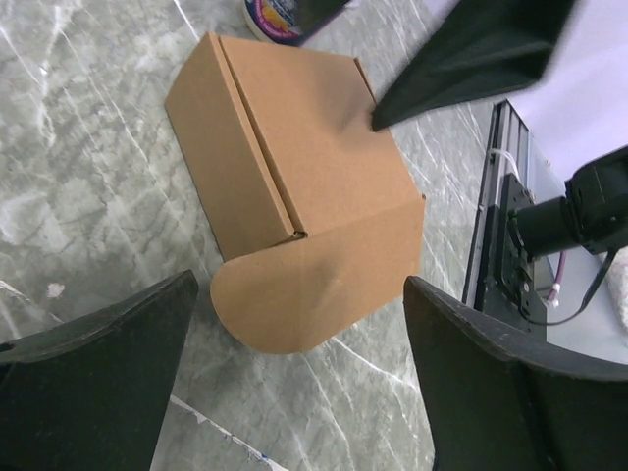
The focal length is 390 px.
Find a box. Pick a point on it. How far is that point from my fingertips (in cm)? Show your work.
Where the fingertips would meet: at (297, 283), depth ≈ 14.9 cm
Box: at (312, 203), depth ≈ 17.5 cm
Forward = object depth - fingertip depth = 17.5 - 14.9 = 2.6 cm
Right of the fingertips ≈ 0.6 cm
Down from the fingertips ≈ -3.3 cm
Straight-line distance = √(forward² + right² + down²) = √(2.6² + 0.6² + (-3.3)²) = 4.2 cm
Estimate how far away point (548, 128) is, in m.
0.65
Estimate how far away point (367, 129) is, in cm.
22.4
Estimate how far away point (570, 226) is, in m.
0.41
